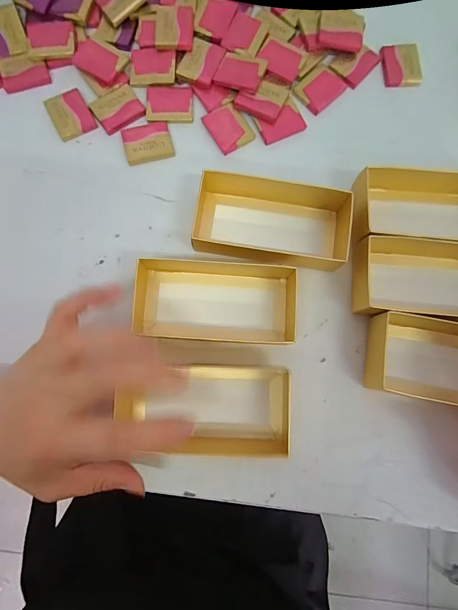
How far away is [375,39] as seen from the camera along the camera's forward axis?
30.0 centimetres

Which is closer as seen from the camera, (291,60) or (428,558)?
(291,60)

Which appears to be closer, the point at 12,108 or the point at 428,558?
the point at 12,108

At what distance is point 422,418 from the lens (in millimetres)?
249

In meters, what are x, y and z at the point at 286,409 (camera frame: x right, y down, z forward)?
(0.040, 0.072, 0.225)

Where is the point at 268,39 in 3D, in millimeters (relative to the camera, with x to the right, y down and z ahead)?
(35, -234, 289)

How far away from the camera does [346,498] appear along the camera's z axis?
0.238 meters

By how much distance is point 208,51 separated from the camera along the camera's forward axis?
28.4cm

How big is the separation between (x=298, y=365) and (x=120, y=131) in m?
0.245

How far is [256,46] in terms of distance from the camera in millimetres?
286

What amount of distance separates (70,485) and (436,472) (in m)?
0.256

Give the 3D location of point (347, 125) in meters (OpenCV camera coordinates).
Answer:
(0.105, -0.159, 0.290)

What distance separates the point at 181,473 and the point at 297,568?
242 mm

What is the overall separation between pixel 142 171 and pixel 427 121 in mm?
255

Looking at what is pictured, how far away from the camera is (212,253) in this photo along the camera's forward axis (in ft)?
0.867

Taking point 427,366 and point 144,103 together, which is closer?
point 427,366

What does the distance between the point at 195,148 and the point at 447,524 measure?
13.70 inches

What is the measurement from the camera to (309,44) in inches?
11.47

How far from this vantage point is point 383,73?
298mm

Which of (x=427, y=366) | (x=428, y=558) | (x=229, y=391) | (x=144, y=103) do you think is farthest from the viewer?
(x=428, y=558)

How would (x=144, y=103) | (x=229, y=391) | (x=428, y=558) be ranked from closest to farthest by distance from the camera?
(x=229, y=391) → (x=144, y=103) → (x=428, y=558)

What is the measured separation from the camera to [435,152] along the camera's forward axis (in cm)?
28.5

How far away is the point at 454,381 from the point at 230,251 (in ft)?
0.659
